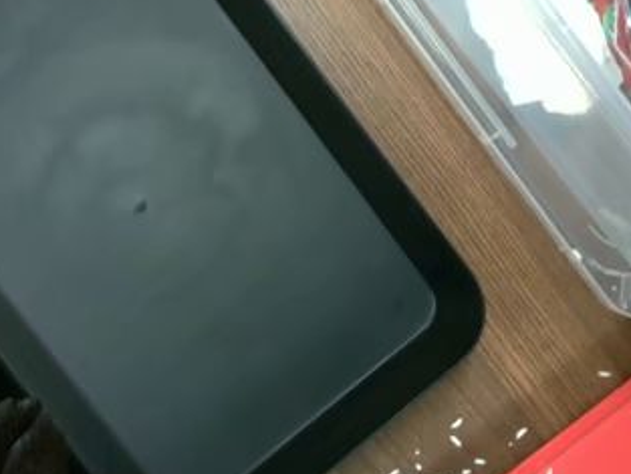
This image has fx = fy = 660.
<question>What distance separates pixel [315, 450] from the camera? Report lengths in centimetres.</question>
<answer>29.9 centimetres</answer>
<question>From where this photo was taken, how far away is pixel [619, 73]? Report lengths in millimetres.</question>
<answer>278 millimetres</answer>
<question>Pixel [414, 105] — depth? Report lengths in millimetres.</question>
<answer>311 millimetres</answer>
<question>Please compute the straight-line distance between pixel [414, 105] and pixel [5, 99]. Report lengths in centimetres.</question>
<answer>18.3 centimetres</answer>
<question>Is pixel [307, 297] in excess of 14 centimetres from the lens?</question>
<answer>yes</answer>
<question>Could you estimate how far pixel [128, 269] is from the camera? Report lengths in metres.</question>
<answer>0.296 metres</answer>
